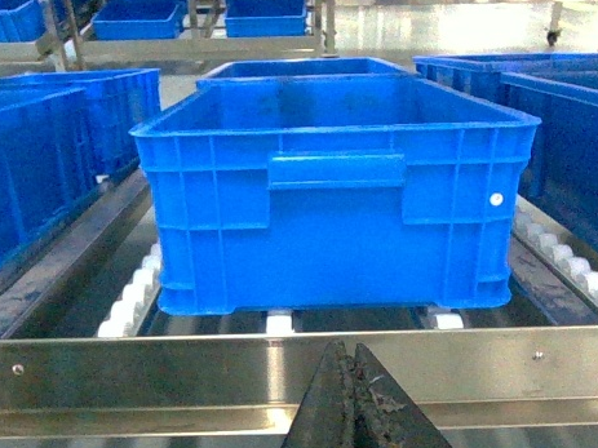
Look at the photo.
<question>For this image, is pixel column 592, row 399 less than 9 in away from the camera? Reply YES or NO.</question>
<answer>NO.</answer>
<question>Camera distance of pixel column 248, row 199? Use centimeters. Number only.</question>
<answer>40.9</answer>
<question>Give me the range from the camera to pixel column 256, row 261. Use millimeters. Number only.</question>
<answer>430</answer>
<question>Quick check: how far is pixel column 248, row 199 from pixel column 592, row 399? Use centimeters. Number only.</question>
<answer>32.7</answer>
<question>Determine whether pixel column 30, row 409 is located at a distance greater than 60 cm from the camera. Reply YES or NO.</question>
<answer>NO.</answer>
